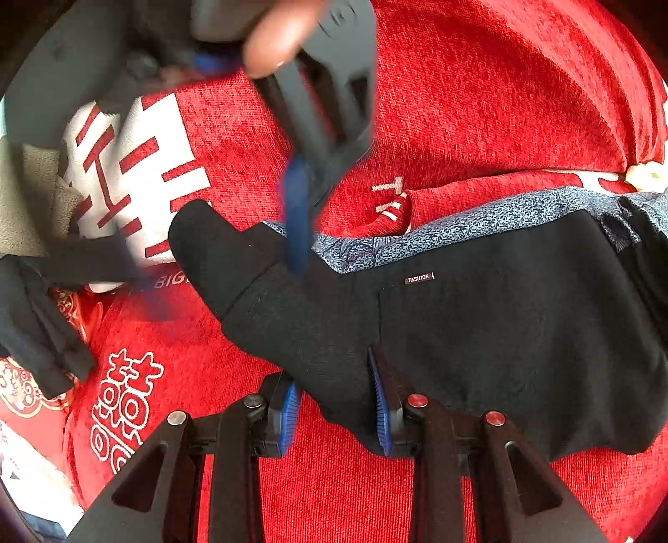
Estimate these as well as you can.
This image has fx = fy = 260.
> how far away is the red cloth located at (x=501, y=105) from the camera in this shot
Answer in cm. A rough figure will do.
Depth: 15 centimetres.
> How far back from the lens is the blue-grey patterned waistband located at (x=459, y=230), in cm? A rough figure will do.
Roughly 18 centimetres.
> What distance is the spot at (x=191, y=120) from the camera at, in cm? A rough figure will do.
Depth: 19 centimetres.
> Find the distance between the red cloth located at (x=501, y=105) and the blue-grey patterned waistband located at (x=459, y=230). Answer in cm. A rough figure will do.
About 13 centimetres, straight-line.
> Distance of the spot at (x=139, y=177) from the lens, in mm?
223 millimetres or so.
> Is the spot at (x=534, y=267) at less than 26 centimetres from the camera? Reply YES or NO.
YES
